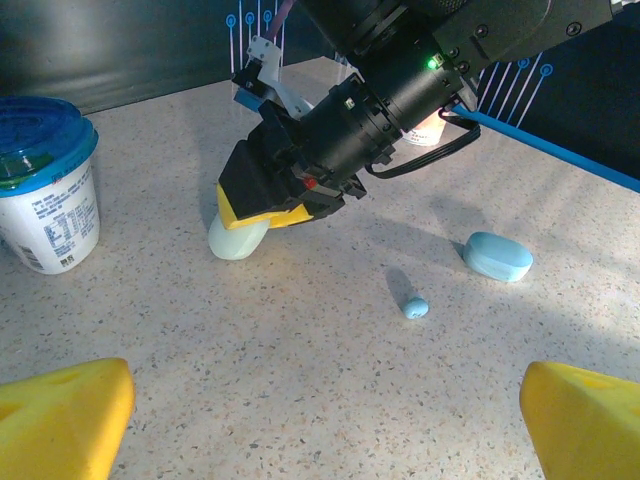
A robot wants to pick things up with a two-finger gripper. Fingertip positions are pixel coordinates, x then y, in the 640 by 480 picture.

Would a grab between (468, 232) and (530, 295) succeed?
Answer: Yes

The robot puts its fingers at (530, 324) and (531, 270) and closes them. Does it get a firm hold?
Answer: No

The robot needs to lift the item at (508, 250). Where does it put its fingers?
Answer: [[464, 238], [518, 291]]

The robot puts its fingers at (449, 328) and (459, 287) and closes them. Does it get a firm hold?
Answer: No

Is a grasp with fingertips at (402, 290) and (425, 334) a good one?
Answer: Yes

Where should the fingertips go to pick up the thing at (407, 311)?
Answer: [[403, 294], [422, 329]]

